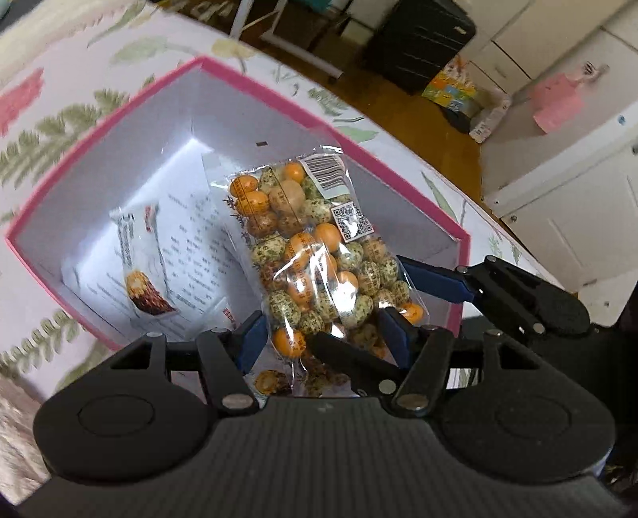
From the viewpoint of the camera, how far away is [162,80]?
6.70 inches

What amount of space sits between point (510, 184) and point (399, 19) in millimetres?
894

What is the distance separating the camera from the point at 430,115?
1353 millimetres

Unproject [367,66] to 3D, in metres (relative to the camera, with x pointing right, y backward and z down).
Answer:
(0.220, -1.267, -0.887)

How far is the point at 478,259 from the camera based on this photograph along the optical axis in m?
0.401

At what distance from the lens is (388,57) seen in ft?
3.895

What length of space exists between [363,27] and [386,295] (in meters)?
1.585

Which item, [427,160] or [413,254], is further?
[427,160]

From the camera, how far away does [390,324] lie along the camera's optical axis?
0.418 ft

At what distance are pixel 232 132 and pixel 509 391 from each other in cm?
27.6

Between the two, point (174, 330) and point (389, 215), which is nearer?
point (174, 330)

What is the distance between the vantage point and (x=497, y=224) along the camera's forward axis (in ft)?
1.606

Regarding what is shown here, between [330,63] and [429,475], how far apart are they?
1402mm

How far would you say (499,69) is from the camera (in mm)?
1195

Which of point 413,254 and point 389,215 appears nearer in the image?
point 389,215

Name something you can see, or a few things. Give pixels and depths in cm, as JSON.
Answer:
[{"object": "brown cake slice", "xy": [139, 259], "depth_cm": 20.9}]

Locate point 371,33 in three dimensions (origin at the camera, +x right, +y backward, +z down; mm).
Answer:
(254, -1246, -1107)

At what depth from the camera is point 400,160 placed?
0.409 m
